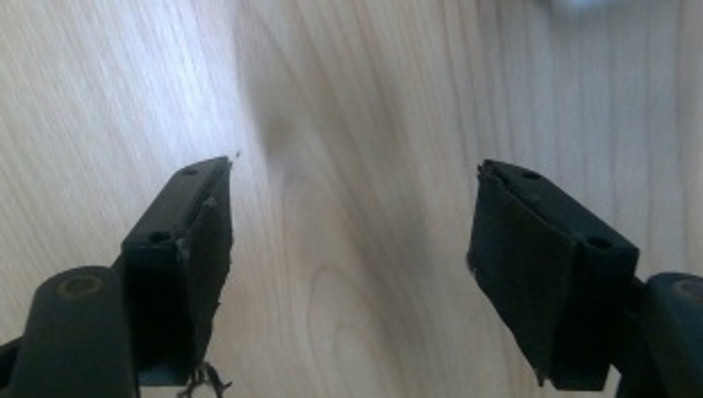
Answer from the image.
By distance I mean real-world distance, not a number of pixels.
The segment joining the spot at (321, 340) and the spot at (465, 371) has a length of 4.8 centimeters.
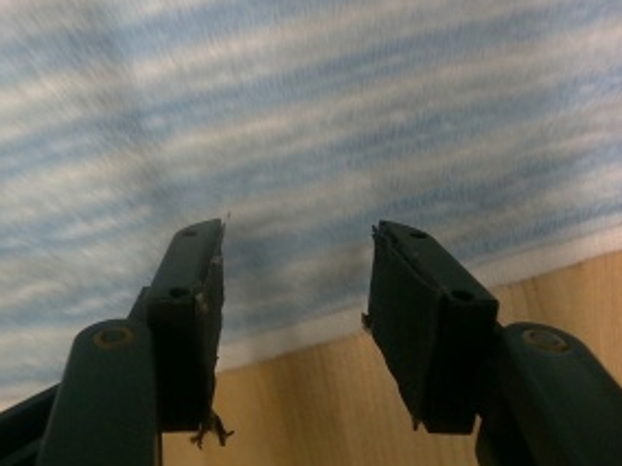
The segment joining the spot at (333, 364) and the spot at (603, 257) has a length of 8.0 centimeters.
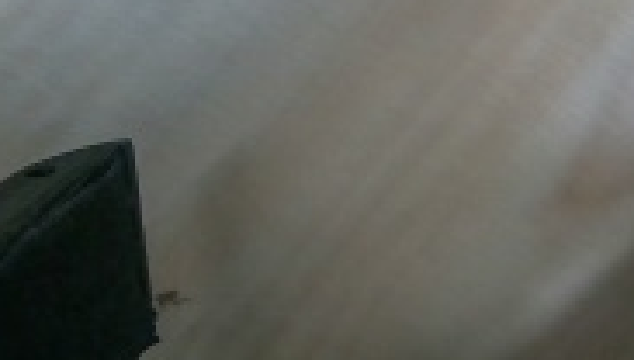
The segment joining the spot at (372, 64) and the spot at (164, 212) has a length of 3.7 centimeters.
